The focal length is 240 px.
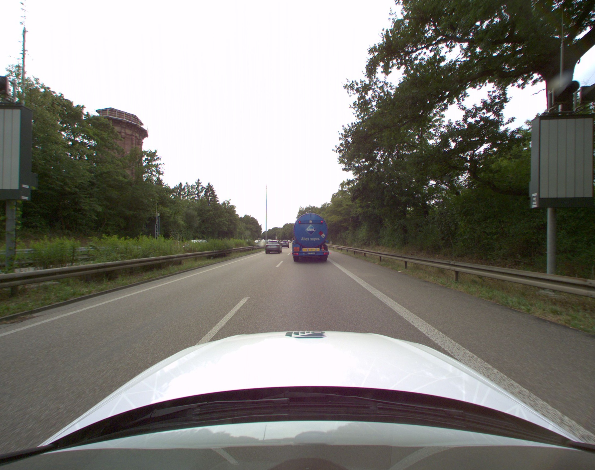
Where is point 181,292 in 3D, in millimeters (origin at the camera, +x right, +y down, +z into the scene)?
(-3541, 1730, 7425)

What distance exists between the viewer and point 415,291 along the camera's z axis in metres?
6.95

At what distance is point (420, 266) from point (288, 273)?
659 centimetres

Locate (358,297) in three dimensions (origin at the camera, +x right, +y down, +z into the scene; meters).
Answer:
(1.64, 1.66, 6.46)

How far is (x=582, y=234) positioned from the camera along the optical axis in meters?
7.24

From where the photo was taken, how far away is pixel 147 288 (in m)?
8.13

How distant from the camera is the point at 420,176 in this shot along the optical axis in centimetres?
1269

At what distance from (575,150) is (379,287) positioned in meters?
6.11

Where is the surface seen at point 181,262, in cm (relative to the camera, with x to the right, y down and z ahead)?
(-674, 161, 1422)

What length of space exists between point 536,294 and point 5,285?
1266 cm

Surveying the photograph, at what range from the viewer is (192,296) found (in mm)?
6891

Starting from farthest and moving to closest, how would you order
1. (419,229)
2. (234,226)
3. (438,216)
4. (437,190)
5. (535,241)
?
(234,226)
(437,190)
(419,229)
(438,216)
(535,241)

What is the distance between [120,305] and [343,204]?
36.7 m

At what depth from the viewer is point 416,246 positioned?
18.2 m

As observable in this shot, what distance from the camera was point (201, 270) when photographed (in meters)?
12.9

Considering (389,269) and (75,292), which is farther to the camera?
(389,269)

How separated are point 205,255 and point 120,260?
7894 mm

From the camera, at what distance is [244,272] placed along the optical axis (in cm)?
1187

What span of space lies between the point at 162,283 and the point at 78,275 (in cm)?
243

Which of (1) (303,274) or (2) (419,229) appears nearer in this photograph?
(1) (303,274)

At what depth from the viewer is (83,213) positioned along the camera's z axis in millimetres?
27720

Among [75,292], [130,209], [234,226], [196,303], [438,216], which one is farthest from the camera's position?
[234,226]

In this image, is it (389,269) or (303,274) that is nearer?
(303,274)
